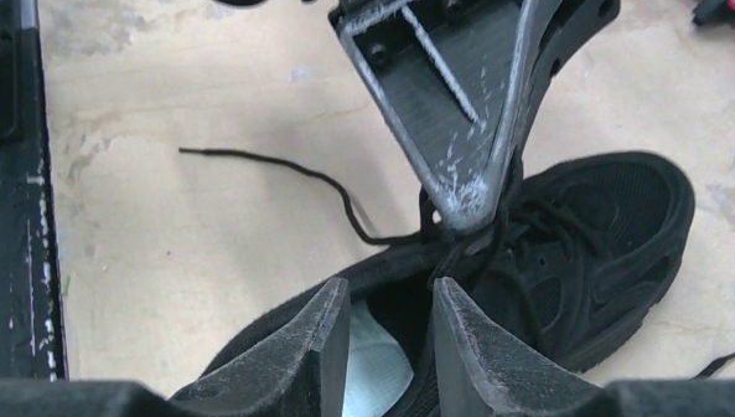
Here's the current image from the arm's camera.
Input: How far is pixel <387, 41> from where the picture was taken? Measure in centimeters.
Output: 18.5
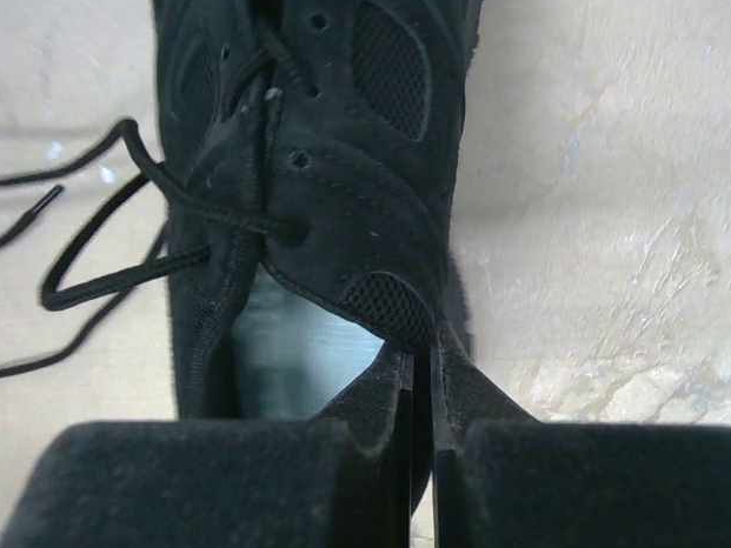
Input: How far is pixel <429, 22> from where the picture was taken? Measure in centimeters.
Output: 13.1
